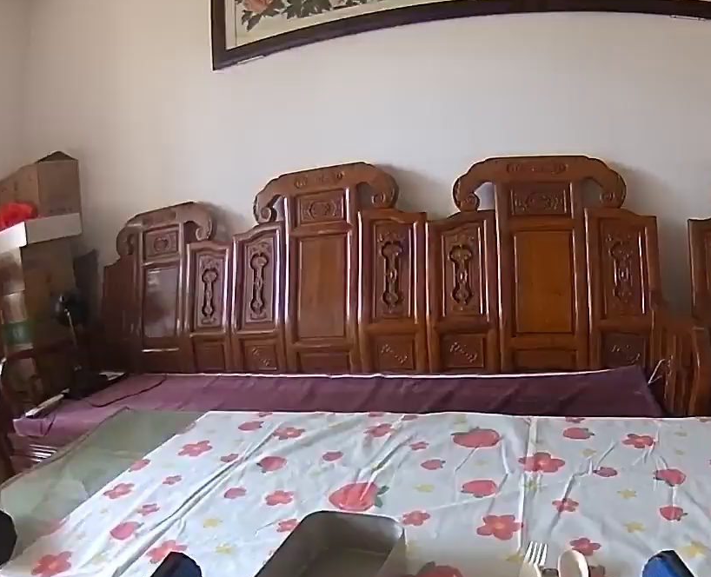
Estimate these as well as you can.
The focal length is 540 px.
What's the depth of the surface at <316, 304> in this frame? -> Approximately 1772 mm.
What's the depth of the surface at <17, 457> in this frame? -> Approximately 1663 mm.
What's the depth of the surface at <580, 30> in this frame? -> Approximately 1456 mm.
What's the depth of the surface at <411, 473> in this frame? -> Approximately 751 mm.
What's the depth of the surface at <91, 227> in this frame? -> Approximately 2246 mm.
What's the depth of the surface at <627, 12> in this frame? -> Approximately 1376 mm.
